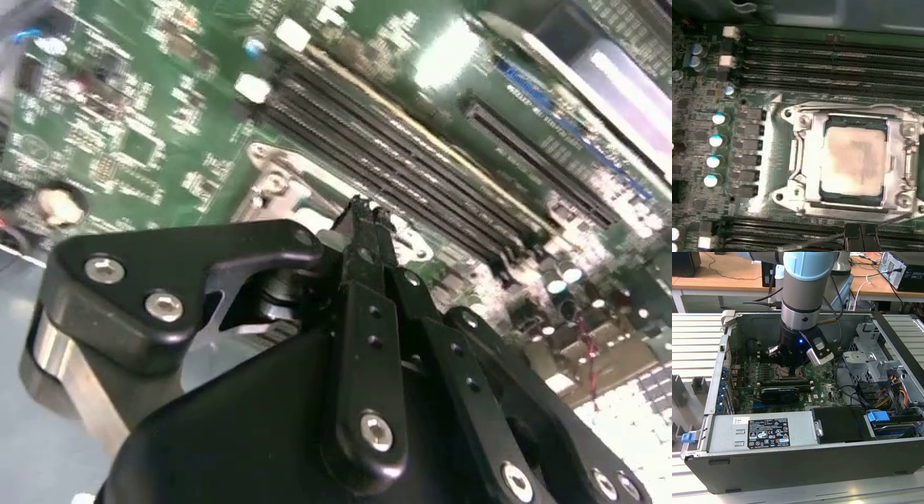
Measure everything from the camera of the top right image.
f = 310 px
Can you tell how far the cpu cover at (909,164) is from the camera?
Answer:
~7.4 inches
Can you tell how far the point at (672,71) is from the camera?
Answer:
~9.0 inches
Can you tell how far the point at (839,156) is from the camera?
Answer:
~7.7 inches
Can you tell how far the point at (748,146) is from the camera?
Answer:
~8.2 inches
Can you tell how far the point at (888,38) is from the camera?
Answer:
~8.0 inches
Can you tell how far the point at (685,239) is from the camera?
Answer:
~8.4 inches
